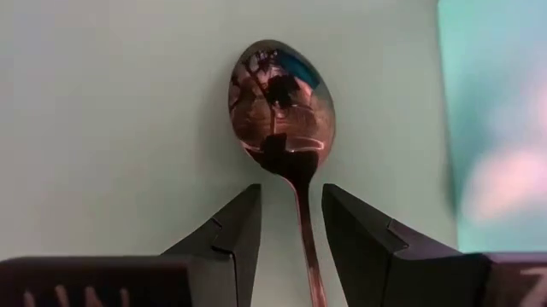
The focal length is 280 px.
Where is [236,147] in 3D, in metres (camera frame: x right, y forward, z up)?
(-0.014, 0.110, 0.002)

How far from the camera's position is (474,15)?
13.0 cm

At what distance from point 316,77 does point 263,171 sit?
4.1 cm

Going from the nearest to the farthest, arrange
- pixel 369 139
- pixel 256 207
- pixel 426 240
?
1. pixel 426 240
2. pixel 256 207
3. pixel 369 139

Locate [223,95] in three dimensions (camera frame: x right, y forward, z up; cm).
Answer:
(-1.9, 11.0, 2.3)

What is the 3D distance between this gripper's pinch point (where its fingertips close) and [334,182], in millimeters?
18

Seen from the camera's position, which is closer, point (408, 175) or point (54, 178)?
point (54, 178)

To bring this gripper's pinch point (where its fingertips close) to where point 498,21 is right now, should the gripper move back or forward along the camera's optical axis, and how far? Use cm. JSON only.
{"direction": "forward", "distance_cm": 2.1}

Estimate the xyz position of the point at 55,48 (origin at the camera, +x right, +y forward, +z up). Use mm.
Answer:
(-78, 100, 38)

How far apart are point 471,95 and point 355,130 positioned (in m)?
0.060

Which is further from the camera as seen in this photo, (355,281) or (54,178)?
(54,178)

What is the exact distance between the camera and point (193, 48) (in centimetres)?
10.8

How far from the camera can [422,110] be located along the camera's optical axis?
12.4 cm

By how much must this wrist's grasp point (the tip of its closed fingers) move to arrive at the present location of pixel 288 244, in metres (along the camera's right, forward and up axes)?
(-0.004, 0.003, -0.018)

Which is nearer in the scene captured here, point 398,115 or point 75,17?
point 75,17

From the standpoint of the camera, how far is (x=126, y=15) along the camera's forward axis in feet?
0.342

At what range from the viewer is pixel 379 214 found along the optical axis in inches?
3.06

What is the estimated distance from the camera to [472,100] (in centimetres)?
12.7

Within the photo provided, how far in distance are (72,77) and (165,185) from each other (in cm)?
5.2

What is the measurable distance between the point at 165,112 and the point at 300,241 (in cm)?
7.3

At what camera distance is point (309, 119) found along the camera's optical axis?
98 mm

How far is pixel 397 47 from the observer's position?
0.404ft

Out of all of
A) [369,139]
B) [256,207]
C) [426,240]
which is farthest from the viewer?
[369,139]

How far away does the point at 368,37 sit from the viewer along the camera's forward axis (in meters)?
0.121

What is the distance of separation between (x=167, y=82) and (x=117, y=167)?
0.120 feet

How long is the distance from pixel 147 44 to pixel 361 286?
109 mm

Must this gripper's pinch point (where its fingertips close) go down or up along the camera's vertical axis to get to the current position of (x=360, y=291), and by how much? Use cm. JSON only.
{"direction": "down", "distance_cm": 1.9}
